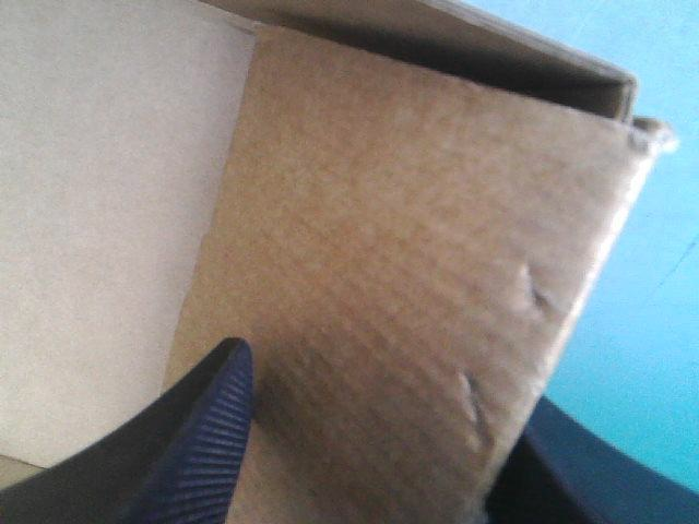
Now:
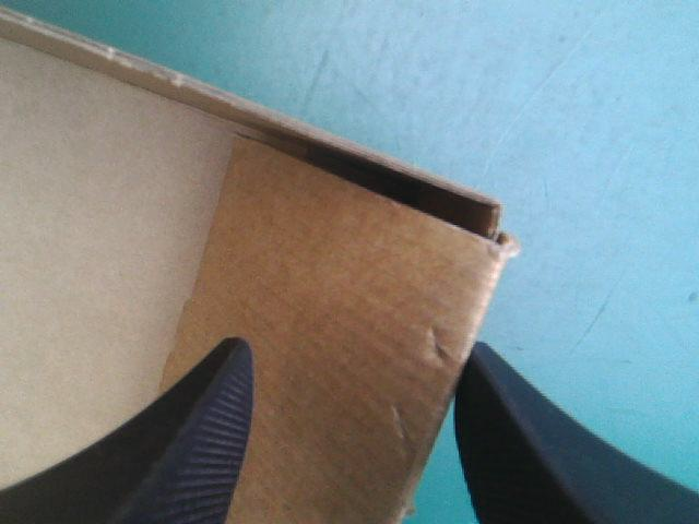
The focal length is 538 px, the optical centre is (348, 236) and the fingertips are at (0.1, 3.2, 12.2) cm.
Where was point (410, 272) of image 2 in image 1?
[495, 183]
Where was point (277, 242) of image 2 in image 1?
[309, 155]
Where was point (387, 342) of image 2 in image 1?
[456, 284]
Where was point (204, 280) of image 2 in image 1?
[223, 208]
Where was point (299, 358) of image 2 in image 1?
[334, 304]
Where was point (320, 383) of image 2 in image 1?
[360, 337]
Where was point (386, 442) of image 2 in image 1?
[449, 423]
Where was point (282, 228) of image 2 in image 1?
[314, 137]
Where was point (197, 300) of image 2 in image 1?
[214, 234]
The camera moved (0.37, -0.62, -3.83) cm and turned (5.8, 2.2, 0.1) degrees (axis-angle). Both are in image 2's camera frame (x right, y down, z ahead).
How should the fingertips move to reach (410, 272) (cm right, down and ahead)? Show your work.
In image 1: (495, 183)
Lens distortion: small
Without the rotation = (495, 183) rotated by (-5.8, -2.2, -0.1) degrees = (472, 238)
Shift in x = 472 - 410 = 62 px
Pixels from centre = 472 - 348 = 124 px
Depth = (focal length × move right - pixels from centre × move ahead) / shift = (538 × 0.37 - 124 × (-3.83)) / 62 = (199.06 - (-474.92)) / 62 = 673.98 / 62 = 10.9 cm
Right of the camera = (x - centre x) × depth / focal length = (410 - 348) × 10.9 / 538 = 1.3 cm
Down from the camera = (y - centre y) × depth / focal length = (272 - 236) × 10.9 / 538 = 0.7 cm
Offset = (right, down, depth) - fingertips = (1.3, 0.7, 10.9) - (0.1, 3.2, 12.2) = (1.2, -2.5, -1.3) cm
Would the fingertips close on that exact spot? no
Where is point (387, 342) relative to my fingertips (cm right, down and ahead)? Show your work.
In image 1: (456, 284)
Lens distortion: small
Without the rotation = (456, 284) rotated by (-5.8, -2.2, -0.1) degrees = (436, 339)
Shift in x = 436 - 387 = 49 px
Pixels from centre = 436 - 348 = 88 px
Depth = (focal length × move right - pixels from centre × move ahead) / shift = (538 × 0.37 - 88 × (-3.83)) / 49 = (199.06 - (-337.04)) / 49 = 536.1 / 49 = 10.9 cm
Right of the camera = (x - centre x) × depth / focal length = (387 - 348) × 10.9 / 538 = 0.8 cm
Down from the camera = (y - centre y) × depth / focal length = (342 - 236) × 10.9 / 538 = 2.1 cm
Offset = (right, down, depth) - fingertips = (0.8, 2.1, 10.9) - (0.1, 3.2, 12.2) = (0.7, -1.1, -1.3) cm
Would the fingertips close on that exact spot? maybe
